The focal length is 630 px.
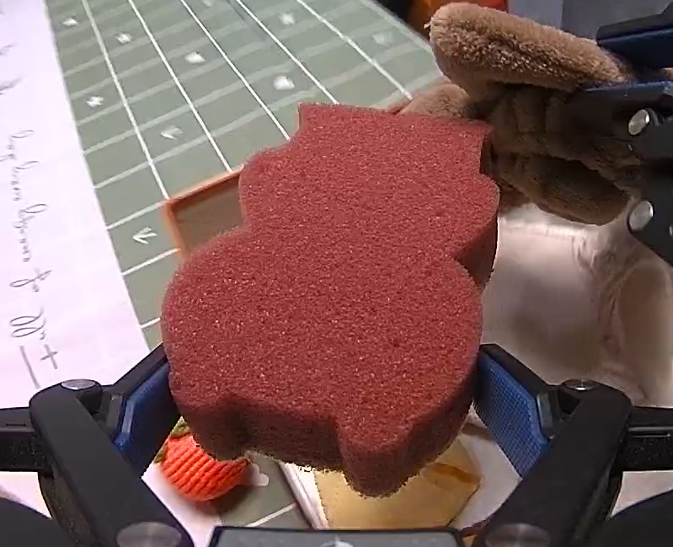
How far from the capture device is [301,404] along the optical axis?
0.122 meters

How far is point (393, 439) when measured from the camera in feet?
0.381

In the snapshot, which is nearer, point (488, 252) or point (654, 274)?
point (488, 252)

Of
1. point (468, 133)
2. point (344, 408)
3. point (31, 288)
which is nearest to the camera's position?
point (344, 408)

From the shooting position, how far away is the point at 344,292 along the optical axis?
0.141m

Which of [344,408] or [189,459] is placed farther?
[189,459]

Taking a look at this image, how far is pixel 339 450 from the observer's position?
0.126m

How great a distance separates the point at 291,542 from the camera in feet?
0.211

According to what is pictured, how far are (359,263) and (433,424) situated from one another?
0.143 ft

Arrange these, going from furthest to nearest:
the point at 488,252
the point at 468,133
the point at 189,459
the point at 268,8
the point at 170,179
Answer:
the point at 268,8
the point at 170,179
the point at 189,459
the point at 468,133
the point at 488,252

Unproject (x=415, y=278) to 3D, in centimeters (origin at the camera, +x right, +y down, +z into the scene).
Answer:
(1.8, 0.1, 14.3)

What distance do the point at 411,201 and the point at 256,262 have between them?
0.143ft

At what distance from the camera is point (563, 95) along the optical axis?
0.181 metres

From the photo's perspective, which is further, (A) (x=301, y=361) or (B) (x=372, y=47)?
(B) (x=372, y=47)

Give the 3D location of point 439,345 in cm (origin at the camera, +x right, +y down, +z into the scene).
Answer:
(2.1, 1.5, 12.9)

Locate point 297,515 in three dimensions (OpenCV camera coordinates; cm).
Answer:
(-1.9, 11.8, 29.1)

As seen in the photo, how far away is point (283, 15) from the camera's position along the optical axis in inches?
22.27

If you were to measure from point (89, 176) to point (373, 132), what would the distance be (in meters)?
0.342

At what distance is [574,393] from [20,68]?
65.1cm

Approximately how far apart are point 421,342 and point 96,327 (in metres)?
0.293

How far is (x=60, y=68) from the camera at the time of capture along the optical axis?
1.855 ft

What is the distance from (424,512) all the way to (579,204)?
0.165 m

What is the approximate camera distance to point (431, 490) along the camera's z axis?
0.289 m
